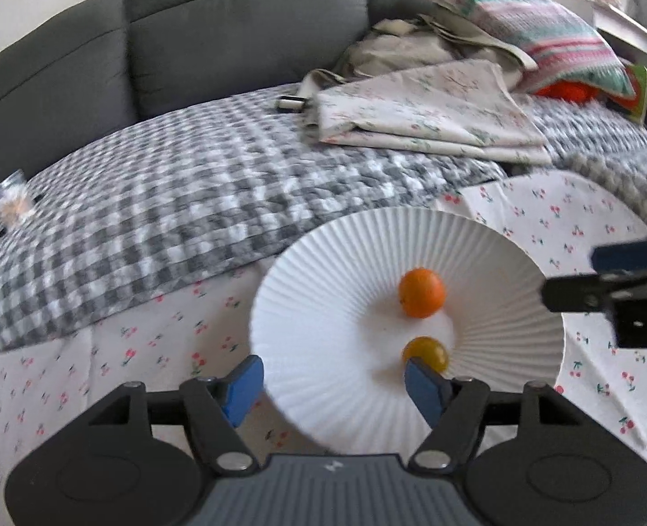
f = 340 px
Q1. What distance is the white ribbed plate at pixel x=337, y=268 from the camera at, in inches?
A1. 10.3 in

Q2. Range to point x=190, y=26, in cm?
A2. 57.2 cm

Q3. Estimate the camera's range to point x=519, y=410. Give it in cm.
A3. 7.7 cm

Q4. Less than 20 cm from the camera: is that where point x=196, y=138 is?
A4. no

